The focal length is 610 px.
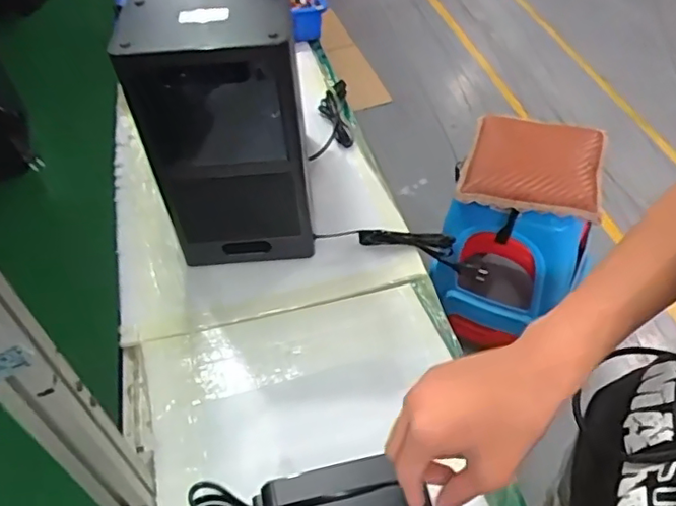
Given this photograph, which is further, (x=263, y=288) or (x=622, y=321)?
(x=263, y=288)

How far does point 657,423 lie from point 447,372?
0.14m

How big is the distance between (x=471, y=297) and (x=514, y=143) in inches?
15.91

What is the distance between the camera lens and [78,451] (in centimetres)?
53.9

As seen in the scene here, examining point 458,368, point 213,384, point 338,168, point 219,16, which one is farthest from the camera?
point 338,168

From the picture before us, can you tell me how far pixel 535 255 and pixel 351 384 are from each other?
0.72 m

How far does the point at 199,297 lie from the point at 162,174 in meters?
0.20

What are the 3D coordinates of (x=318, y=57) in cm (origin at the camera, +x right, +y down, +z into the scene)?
(-4.3, -42.2, 130.8)

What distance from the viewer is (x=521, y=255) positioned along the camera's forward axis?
137.0 cm

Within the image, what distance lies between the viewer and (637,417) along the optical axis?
1.304 ft

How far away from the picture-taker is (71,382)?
517 mm

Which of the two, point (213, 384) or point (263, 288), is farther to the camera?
point (263, 288)

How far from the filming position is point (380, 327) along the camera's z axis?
830 mm

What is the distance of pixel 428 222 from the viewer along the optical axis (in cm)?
212.1

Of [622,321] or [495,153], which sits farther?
[495,153]

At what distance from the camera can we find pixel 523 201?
125.0 centimetres

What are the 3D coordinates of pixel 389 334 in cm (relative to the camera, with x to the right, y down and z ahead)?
(7.0, 11.1, 81.9)

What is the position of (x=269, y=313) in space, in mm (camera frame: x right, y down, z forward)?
(-95, 84, 843)

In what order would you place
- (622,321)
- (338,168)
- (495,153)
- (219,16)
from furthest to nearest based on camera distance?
(495,153), (338,168), (219,16), (622,321)

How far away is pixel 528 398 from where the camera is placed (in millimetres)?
371

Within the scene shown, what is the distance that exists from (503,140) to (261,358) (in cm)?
79.1

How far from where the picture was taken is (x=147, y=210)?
1.00m

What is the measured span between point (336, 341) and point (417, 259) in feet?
0.59
